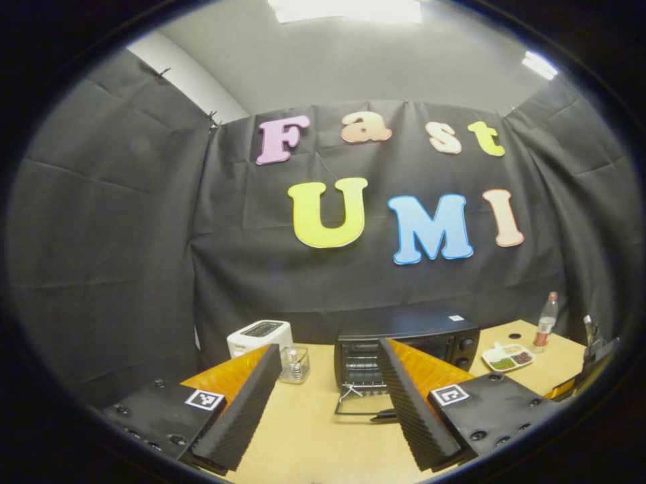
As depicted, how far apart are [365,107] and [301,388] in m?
1.599

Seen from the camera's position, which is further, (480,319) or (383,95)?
(383,95)

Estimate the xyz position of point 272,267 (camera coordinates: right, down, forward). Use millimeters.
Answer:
(-221, 128, 910)

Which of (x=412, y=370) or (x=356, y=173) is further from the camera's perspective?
(x=356, y=173)

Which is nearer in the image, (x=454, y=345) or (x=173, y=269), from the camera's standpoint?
(x=454, y=345)

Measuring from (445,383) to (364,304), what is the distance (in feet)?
2.609

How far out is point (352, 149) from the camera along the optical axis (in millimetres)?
1010

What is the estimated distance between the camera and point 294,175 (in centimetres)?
101.9

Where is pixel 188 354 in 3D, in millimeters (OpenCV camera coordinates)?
(-610, 576, 702)

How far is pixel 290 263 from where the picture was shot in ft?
2.971

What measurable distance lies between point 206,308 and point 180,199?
614 mm

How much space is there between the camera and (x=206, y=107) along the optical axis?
1.407 m

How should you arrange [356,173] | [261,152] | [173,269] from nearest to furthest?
[173,269] < [356,173] < [261,152]

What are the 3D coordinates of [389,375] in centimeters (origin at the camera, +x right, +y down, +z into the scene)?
(4.3, 9.8, 11.0)

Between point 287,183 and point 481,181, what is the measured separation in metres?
1.001

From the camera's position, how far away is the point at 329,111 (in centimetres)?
112.2

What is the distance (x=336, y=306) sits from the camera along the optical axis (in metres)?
0.847

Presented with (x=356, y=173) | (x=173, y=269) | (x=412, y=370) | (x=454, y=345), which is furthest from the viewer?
(x=356, y=173)

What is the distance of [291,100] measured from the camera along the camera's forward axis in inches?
82.34

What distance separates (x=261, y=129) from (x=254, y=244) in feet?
2.790

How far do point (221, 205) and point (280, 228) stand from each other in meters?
0.376

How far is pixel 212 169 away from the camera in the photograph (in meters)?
1.057

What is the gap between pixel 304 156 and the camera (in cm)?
104.4
